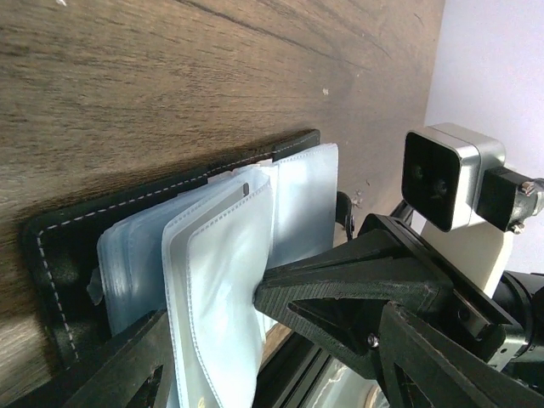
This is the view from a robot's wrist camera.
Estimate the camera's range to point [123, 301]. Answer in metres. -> 0.088 metres.
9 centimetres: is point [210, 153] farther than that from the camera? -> Yep.
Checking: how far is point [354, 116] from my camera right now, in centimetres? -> 25.7 centimetres.
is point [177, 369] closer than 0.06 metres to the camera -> Nope.
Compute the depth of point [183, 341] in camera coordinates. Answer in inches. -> 3.8 inches.
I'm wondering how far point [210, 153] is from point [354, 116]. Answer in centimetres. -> 16.7 centimetres.
